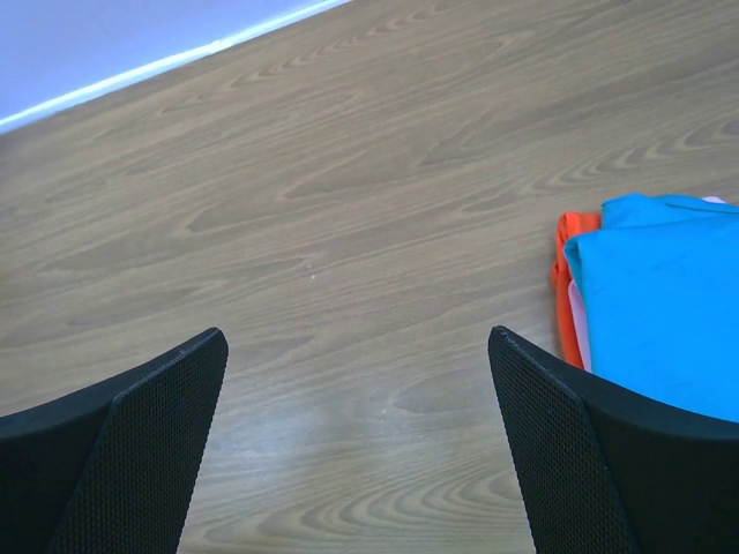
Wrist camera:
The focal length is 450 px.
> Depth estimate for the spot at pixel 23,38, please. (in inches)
I'd say 20.8 in.
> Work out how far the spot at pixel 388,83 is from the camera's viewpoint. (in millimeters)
Roughly 450 mm from the viewpoint.
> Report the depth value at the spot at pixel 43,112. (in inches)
Roughly 23.5 in from the viewpoint.
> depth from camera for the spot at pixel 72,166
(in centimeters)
That's 54.0 cm.
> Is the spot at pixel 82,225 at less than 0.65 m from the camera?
Yes.
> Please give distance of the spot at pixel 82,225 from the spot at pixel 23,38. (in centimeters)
About 24.1 cm apart.
